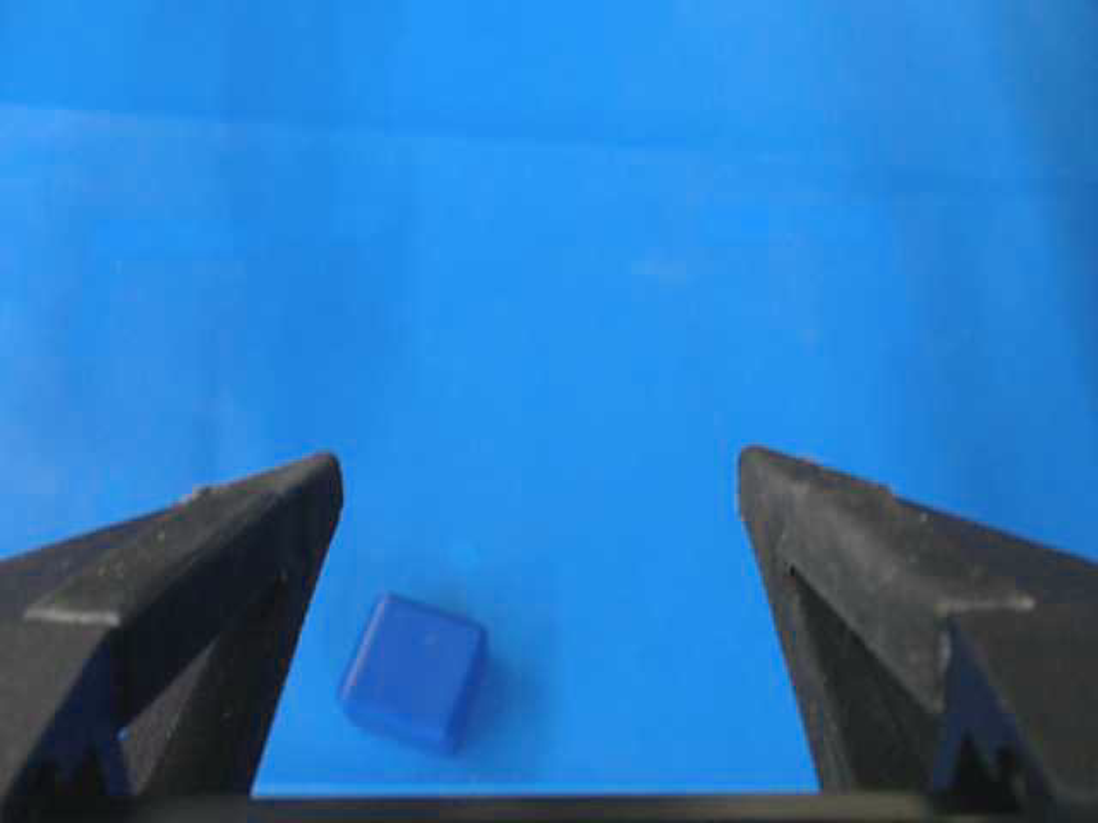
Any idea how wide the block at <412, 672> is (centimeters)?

4.7cm.

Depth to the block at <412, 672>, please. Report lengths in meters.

0.371m.

